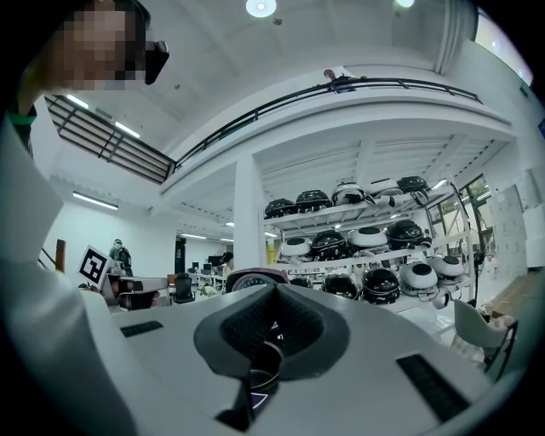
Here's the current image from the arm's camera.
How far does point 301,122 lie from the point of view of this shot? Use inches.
approximately 47.2 inches
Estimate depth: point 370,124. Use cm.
approximately 95.6 centimetres
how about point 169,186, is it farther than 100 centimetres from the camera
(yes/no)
yes
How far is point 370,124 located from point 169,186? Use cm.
approximately 330.5 centimetres
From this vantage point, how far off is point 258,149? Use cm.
approximately 135.1 centimetres
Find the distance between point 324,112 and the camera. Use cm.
approximately 111.0 centimetres
